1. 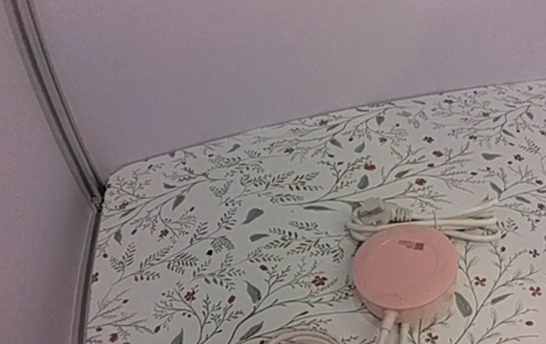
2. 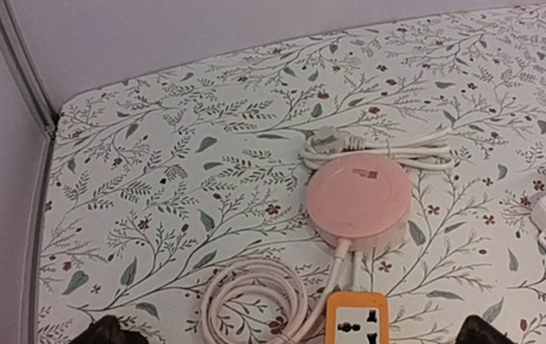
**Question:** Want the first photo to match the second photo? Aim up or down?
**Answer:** Down.

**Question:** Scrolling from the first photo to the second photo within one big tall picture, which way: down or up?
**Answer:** Down.

